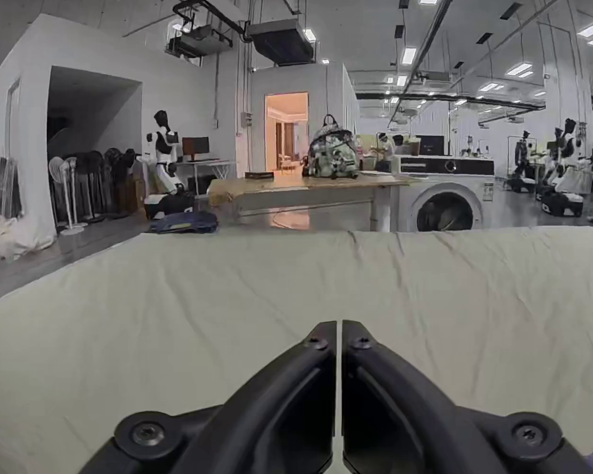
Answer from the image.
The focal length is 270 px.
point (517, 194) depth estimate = 471cm
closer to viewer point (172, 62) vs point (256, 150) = point (172, 62)
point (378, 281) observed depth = 61cm
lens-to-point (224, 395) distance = 32cm
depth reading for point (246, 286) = 60cm
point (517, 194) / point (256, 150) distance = 649cm
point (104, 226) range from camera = 352cm
